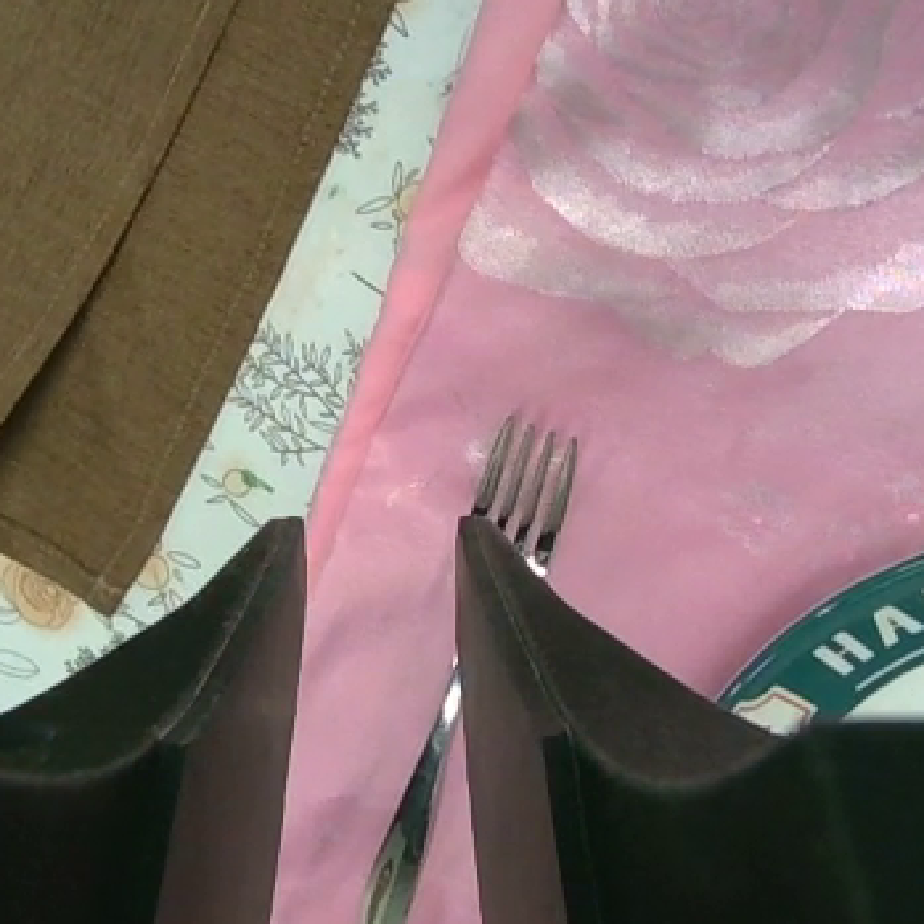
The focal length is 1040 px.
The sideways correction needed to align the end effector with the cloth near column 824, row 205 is 9.5 centimetres to the right.
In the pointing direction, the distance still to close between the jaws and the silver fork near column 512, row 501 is 6.6 centimetres.
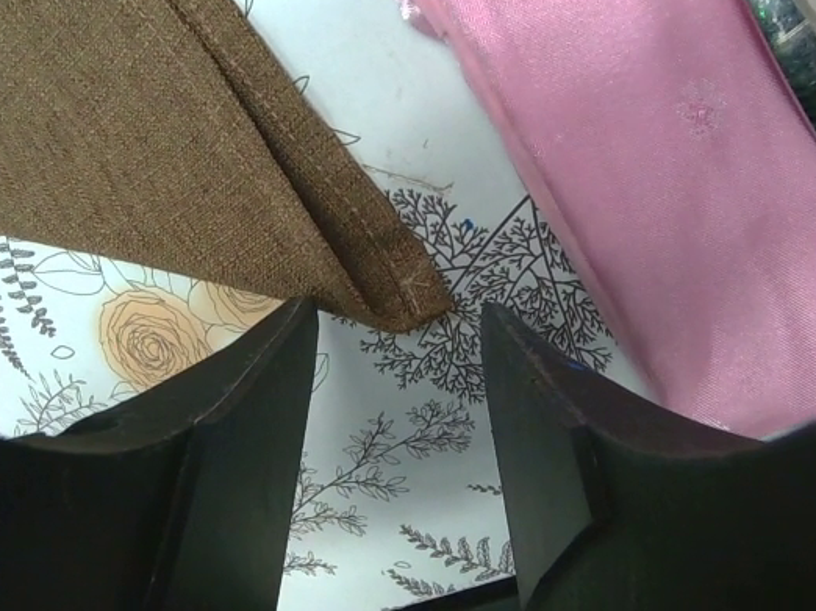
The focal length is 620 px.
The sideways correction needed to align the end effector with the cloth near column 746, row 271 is 7.2 centimetres to the right.
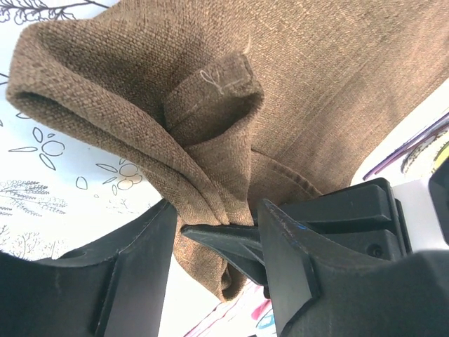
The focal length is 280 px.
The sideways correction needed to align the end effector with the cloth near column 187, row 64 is 1.1 centimetres to the left.
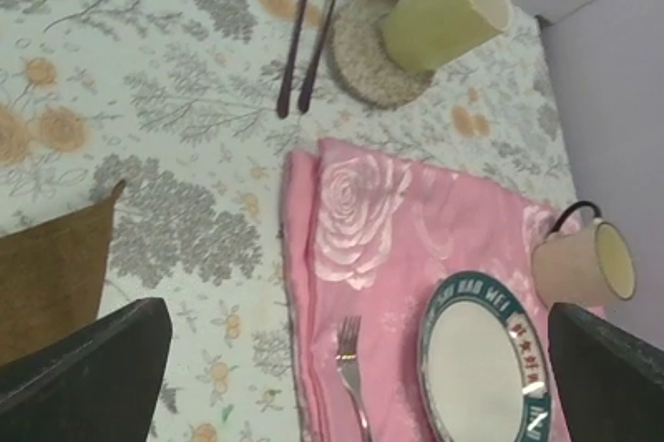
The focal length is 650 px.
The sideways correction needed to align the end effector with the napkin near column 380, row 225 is 1.6 centimetres to the right.
